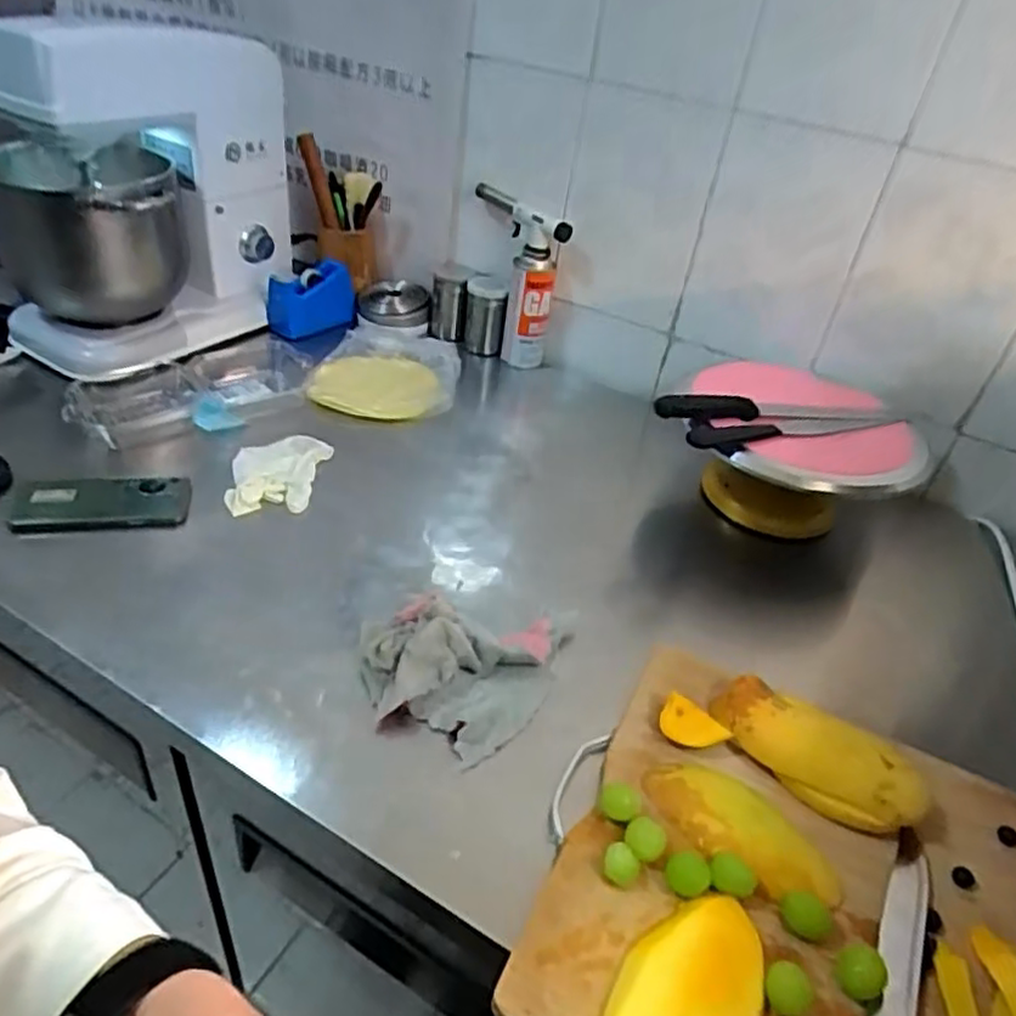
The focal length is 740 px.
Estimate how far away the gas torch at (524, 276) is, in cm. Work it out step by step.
Edges: (496, 188), (525, 369)
True size parallel to the image plane ~ 28.7 cm
Size in the image = sqrt((525 - 496)**2 + (369 - 188)**2) = 183 px
Depth = focal length * true size / size in the image = 740 * 28.7 / 183 = 116.1 cm
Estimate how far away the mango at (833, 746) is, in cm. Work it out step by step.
Edges: (709, 704), (928, 814)
True size parallel to the image plane ~ 20.3 cm
Size in the image = sqrt((928 - 709)**2 + (814 - 704)**2) = 245 px
Depth = focal length * true size / size in the image = 740 * 20.3 / 245 = 61.3 cm
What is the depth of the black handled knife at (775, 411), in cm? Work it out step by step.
Edges: (655, 413), (908, 415)
True size parallel to the image plane ~ 29.7 cm
Size in the image = sqrt((908 - 655)**2 + (415 - 413)**2) = 253 px
Depth = focal length * true size / size in the image = 740 * 29.7 / 253 = 86.9 cm
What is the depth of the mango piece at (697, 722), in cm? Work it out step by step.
Edges: (667, 695), (727, 741)
True size parallel to the image plane ~ 6.3 cm
Size in the image = sqrt((727 - 667)**2 + (741 - 695)**2) = 76 px
Depth = focal length * true size / size in the image = 740 * 6.3 / 76 = 61.3 cm
